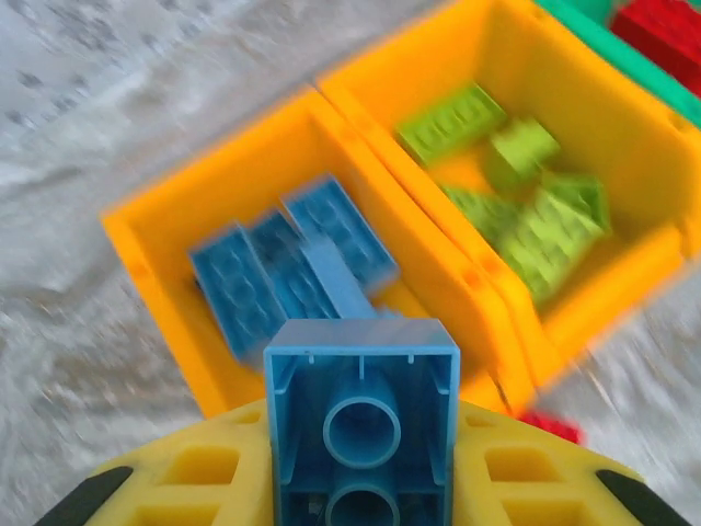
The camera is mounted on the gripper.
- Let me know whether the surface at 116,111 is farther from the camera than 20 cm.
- Yes
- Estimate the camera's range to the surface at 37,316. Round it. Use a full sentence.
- From the lens, the surface at 37,316 is about 26 cm away.
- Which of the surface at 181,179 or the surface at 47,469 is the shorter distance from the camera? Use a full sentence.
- Depth-wise, of the surface at 181,179 and the surface at 47,469, the nearer is the surface at 181,179.
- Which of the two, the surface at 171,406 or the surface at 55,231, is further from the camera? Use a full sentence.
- Between the surface at 171,406 and the surface at 55,231, the greater distance from the camera belongs to the surface at 55,231.
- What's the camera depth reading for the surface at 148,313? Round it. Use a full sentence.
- The z-distance from the camera to the surface at 148,313 is 26 cm.
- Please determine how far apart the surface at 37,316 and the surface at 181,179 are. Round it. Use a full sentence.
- The surface at 37,316 and the surface at 181,179 sit about 15 cm from each other.
